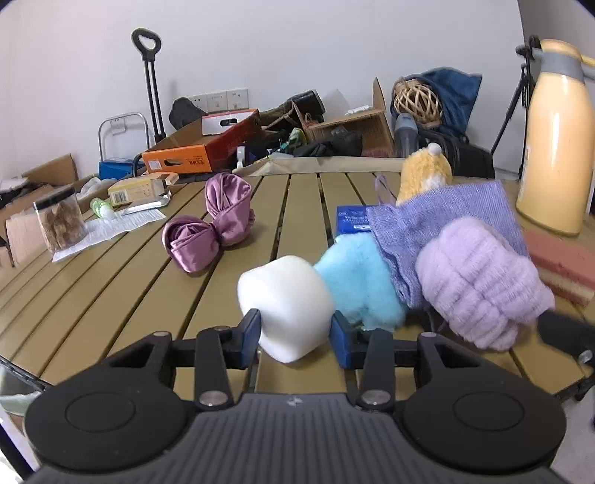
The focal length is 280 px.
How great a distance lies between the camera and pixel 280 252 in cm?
29.1

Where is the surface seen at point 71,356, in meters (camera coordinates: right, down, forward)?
(-0.184, 0.088, 0.158)

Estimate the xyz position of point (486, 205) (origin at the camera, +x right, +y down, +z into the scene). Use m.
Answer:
(0.161, -0.036, 0.194)

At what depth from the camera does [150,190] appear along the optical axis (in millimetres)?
507

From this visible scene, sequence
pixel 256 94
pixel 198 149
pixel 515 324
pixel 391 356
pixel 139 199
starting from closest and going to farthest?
pixel 391 356, pixel 515 324, pixel 139 199, pixel 198 149, pixel 256 94

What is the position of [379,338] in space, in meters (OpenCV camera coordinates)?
(0.030, 0.033, 0.094)

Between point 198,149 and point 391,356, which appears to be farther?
point 198,149

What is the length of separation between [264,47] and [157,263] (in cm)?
102.9

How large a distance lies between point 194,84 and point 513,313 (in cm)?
124.6

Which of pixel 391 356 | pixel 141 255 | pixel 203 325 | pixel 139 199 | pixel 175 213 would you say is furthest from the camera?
pixel 139 199

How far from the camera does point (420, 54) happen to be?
0.878 metres

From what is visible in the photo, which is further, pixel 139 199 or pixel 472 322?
pixel 139 199

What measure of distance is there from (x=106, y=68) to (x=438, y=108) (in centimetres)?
147.3

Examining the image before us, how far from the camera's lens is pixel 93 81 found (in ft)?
2.937

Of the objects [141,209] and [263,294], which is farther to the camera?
[141,209]

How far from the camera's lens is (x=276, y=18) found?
0.839 metres

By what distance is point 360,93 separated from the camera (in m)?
0.983

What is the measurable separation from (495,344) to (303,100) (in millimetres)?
925

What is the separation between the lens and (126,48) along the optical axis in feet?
2.769

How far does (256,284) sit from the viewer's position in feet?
0.476

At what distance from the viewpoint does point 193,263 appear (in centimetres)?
25.4

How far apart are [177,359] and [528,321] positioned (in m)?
0.188

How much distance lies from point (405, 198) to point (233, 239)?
18.7cm
